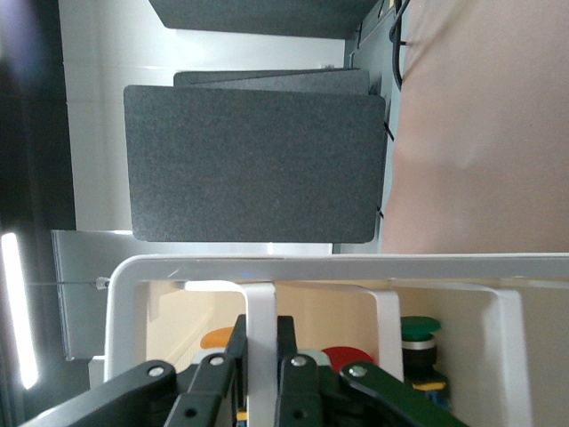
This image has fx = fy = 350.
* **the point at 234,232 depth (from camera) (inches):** 105.2
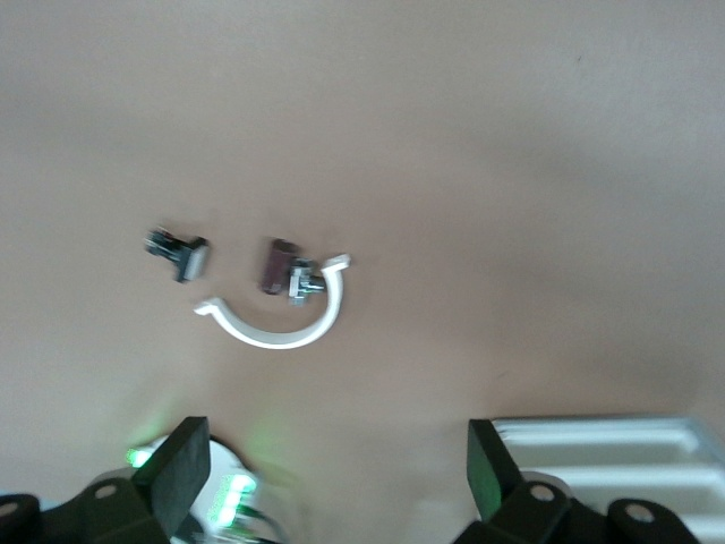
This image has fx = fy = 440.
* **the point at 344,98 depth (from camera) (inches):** 17.2
